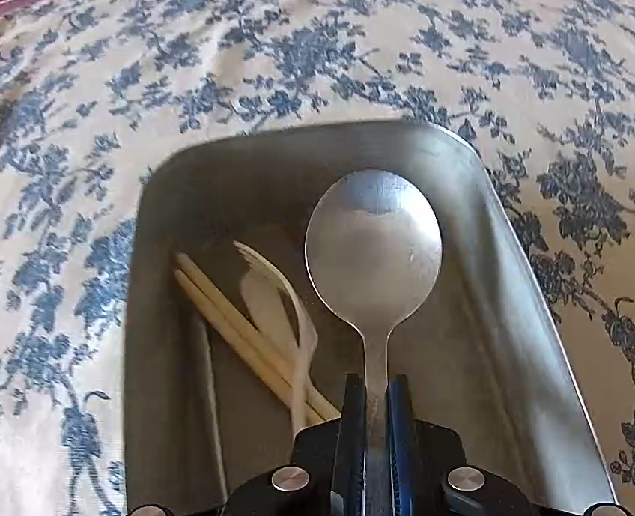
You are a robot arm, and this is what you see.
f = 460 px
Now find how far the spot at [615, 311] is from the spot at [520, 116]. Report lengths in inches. 5.6 in
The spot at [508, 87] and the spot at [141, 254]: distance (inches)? 10.0 in
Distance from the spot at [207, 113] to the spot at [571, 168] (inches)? 8.6 in
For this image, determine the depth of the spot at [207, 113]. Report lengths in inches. 10.6 in
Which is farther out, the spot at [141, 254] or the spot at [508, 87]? the spot at [508, 87]
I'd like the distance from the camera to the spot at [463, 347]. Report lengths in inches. 6.8 in
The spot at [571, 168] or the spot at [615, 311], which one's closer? the spot at [615, 311]
